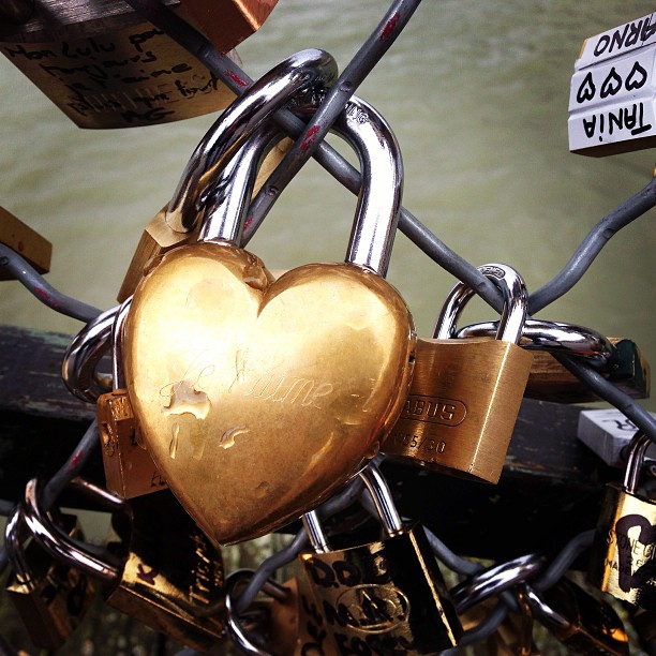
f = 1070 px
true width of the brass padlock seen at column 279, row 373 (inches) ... 2.3
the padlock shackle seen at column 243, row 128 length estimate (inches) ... 1.9
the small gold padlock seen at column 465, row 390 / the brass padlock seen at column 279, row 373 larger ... brass padlock
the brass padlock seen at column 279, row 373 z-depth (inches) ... 8.4
